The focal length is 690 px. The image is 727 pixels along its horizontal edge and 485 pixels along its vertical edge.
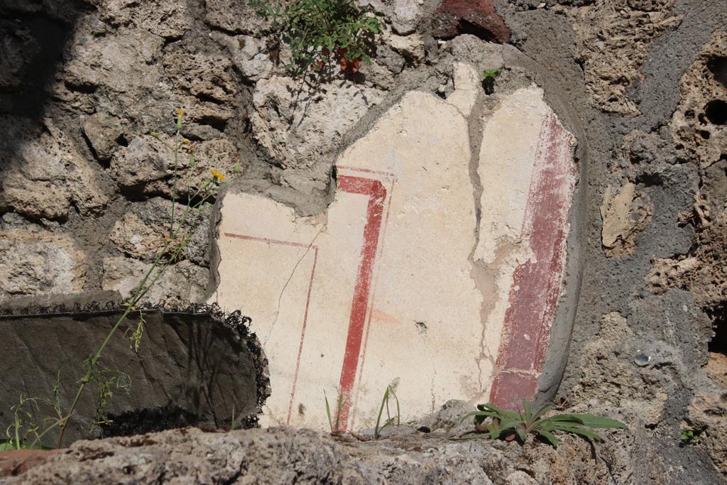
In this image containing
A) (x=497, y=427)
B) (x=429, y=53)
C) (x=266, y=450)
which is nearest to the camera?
(x=266, y=450)

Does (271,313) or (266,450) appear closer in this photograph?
(266,450)

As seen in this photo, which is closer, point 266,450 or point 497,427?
point 266,450

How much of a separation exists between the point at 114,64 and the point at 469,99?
1.20m

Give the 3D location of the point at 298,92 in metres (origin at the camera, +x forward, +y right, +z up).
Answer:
(2.36, -0.22, 0.52)

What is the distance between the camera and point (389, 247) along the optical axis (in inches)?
89.4

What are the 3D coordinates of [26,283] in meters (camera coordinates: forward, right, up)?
(2.30, -1.13, -0.14)

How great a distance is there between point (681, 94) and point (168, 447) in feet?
6.09

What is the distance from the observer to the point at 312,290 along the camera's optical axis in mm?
2252

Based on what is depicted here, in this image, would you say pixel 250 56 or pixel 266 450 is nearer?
pixel 266 450

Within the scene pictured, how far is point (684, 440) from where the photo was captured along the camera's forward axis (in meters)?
2.19

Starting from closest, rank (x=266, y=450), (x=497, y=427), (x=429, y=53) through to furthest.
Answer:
(x=266, y=450) → (x=497, y=427) → (x=429, y=53)

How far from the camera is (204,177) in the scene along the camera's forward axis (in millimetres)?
2365

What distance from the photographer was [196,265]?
93.0 inches

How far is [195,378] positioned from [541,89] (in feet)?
4.81

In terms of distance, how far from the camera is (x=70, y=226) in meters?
2.36

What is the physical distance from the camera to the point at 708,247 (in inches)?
86.0

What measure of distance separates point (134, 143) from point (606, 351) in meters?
1.73

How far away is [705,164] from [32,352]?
2197 millimetres

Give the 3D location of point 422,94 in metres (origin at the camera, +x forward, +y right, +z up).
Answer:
(2.31, 0.20, 0.50)

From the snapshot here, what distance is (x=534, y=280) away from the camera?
2.25 m

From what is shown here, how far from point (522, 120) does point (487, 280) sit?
55cm

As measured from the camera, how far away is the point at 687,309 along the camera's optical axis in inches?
87.2
